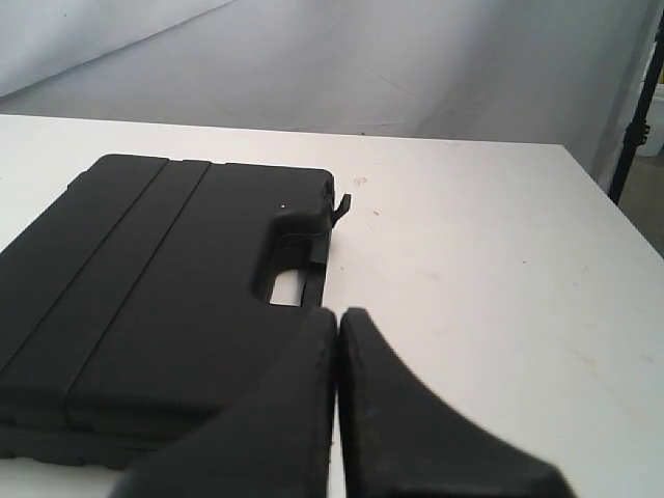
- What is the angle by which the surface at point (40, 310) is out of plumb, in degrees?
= 89
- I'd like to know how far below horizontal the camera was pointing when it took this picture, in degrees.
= 36
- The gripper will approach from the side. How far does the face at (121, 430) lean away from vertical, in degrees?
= 3
